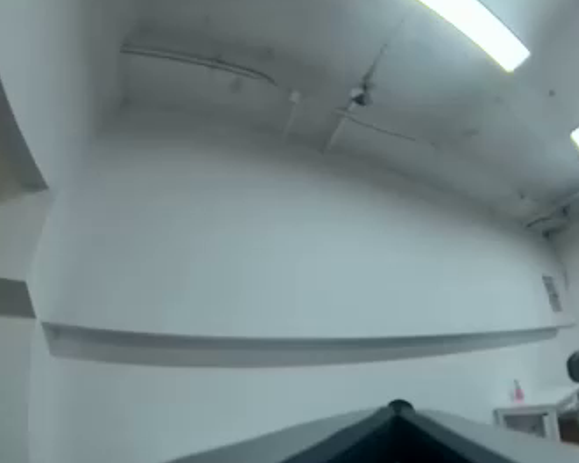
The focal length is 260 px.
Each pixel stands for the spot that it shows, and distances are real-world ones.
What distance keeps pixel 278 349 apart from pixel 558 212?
361.9 cm

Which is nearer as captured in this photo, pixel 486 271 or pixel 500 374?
pixel 500 374

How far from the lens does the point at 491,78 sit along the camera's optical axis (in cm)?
164.2

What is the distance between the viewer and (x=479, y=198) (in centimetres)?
250.3

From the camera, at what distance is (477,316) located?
1730 millimetres

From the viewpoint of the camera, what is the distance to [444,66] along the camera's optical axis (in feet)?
5.574

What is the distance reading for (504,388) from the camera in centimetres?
152.1

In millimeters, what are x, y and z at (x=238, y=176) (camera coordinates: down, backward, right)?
(-369, -1912, -349)

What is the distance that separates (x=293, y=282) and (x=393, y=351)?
0.850 metres

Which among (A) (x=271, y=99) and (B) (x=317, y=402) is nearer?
(B) (x=317, y=402)

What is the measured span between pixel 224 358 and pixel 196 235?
70.8 centimetres

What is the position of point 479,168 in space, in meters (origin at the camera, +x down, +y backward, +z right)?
(-0.709, -2.133, 1.765)

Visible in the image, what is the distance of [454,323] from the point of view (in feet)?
5.416

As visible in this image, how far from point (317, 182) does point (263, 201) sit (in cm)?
47.0

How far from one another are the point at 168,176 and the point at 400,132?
67.15 inches

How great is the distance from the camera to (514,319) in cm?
181.2

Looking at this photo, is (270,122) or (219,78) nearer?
(219,78)

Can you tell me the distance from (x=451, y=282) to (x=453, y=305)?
0.698 feet

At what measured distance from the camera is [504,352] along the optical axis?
67.99 inches

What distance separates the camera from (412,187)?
2.362 m

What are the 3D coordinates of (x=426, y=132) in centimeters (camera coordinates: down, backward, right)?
(-96.5, -219.8, 118.4)
